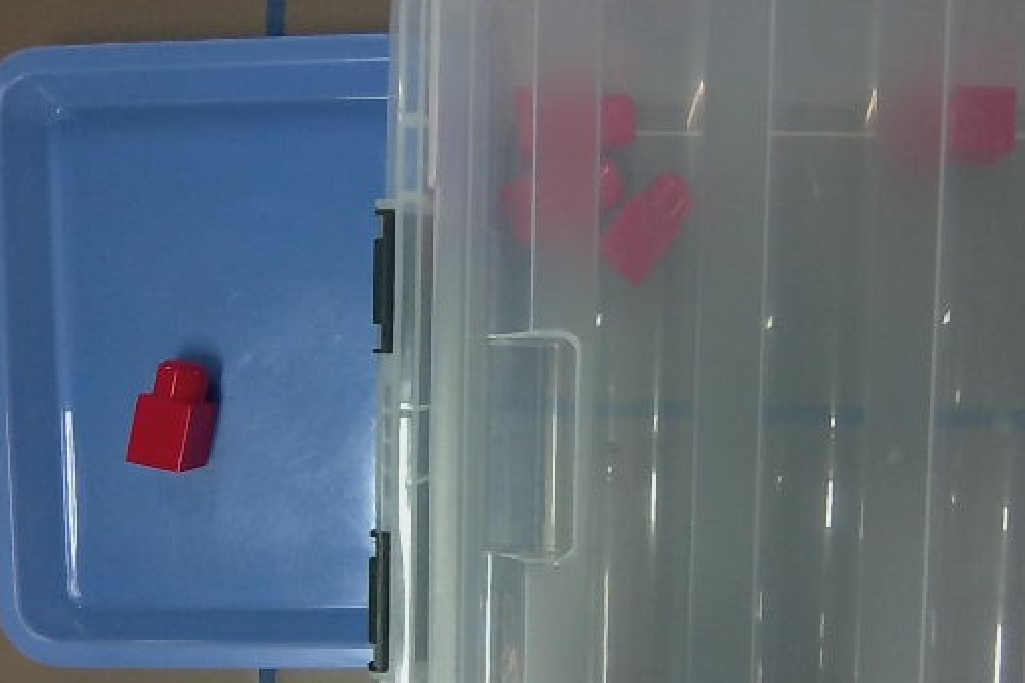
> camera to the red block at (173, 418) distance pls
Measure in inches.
19.3 inches
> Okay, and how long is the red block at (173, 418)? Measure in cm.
6.0 centimetres
